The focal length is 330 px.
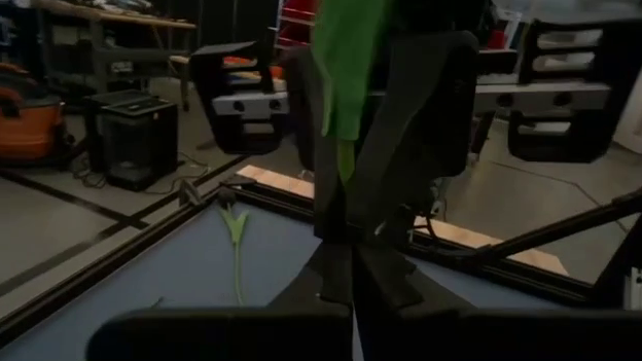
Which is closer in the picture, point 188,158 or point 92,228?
point 92,228

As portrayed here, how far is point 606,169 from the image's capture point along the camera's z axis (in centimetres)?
453.9

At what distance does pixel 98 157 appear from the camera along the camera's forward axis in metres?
2.318

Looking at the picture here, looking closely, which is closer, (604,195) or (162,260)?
(162,260)

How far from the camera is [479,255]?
23.19 inches

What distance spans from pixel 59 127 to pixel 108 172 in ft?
1.672

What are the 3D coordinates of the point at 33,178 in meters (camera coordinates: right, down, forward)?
(-1.889, -0.013, 2.190)

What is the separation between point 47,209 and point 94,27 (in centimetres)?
185.8

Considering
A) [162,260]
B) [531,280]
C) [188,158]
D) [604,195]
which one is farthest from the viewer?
[604,195]

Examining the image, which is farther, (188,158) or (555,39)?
(188,158)

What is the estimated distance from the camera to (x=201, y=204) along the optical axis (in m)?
0.632

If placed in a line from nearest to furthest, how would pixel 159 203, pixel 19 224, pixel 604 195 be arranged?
pixel 19 224, pixel 159 203, pixel 604 195

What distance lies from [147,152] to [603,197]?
4.451 meters

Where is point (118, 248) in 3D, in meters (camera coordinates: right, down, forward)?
(-0.293, 0.099, 0.482)

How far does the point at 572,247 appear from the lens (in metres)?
2.514

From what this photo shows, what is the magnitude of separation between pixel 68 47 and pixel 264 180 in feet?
11.208

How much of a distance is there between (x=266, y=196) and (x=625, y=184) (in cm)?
519.1

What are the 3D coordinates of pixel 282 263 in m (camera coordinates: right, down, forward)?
(-0.062, 0.135, 0.540)

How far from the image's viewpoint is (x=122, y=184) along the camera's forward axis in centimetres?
228.8

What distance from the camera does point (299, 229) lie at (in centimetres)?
63.7

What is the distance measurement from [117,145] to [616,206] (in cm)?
249.2

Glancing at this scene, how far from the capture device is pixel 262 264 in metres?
0.528

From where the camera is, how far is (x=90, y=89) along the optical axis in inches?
120.59
